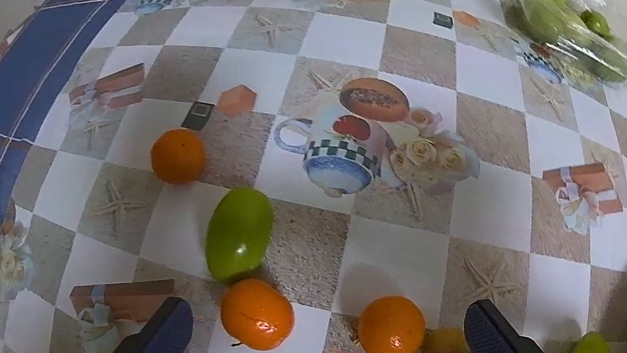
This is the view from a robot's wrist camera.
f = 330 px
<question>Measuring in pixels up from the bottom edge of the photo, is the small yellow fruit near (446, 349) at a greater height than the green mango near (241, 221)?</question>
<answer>no</answer>
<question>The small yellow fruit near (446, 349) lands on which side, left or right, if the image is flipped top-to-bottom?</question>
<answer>right</answer>
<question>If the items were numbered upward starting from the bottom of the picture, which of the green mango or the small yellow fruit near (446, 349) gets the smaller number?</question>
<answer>the small yellow fruit</answer>
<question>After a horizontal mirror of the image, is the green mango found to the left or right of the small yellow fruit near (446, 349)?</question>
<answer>right</answer>
